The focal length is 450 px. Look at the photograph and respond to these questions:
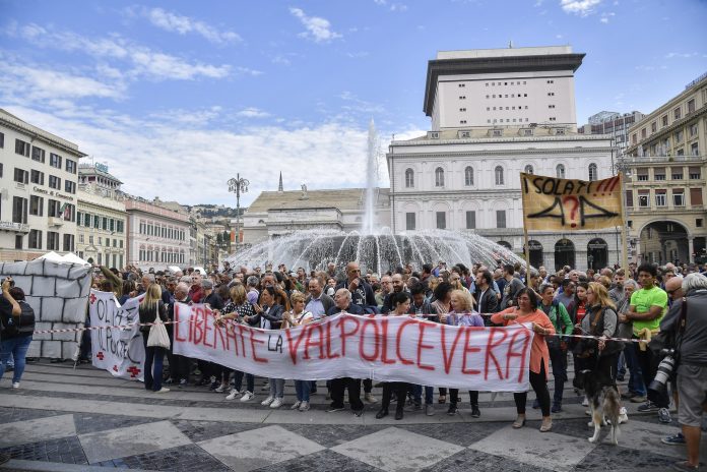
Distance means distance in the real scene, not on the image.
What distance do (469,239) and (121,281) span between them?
22.2 meters

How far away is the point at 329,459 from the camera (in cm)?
466

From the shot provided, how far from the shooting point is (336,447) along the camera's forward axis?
4988mm

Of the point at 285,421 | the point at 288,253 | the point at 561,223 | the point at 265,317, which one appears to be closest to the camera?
the point at 285,421

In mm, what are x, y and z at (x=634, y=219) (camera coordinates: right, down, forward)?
(34940, -2085, 56594)

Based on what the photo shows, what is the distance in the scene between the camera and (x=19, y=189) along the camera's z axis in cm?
4378

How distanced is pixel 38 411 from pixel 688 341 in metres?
7.87

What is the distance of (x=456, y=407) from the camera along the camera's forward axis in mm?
6234

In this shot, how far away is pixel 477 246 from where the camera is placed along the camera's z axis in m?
28.9

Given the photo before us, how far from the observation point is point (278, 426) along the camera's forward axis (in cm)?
566

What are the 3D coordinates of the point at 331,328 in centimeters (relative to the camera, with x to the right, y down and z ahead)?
(-30, 128, 634)

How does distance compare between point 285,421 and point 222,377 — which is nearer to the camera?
point 285,421

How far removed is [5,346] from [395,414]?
6348 mm

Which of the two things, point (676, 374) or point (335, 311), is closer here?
point (676, 374)

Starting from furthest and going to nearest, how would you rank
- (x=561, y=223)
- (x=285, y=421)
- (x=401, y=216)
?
(x=401, y=216), (x=561, y=223), (x=285, y=421)

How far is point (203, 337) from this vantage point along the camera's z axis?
7445 millimetres

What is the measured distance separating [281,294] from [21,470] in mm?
3710

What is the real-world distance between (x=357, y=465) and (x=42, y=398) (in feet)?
17.1

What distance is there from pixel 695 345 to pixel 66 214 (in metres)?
58.0

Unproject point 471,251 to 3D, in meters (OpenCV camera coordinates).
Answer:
(8.84, 1.18, 34.00)

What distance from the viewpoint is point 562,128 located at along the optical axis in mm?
61625

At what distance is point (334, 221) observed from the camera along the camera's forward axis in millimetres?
58125

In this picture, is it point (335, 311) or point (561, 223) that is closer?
point (335, 311)
